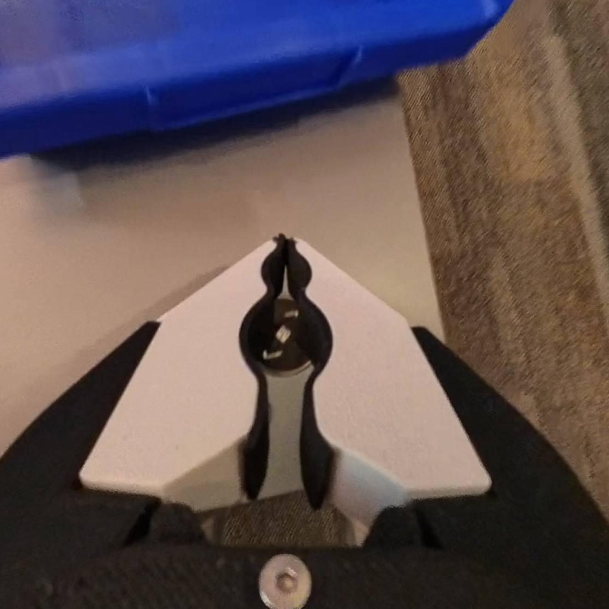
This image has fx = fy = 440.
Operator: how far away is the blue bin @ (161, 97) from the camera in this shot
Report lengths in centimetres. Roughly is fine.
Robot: Approximately 14 centimetres.
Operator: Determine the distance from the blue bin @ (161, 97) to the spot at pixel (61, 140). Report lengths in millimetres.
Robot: Approximately 39 millimetres.
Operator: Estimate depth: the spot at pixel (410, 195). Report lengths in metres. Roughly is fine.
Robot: Approximately 0.22 metres.
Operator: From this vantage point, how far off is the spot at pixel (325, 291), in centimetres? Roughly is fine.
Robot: Approximately 11 centimetres.
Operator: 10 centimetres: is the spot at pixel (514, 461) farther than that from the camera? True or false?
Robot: False.
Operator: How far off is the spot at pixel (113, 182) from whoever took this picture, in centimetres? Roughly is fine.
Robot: Approximately 19 centimetres.
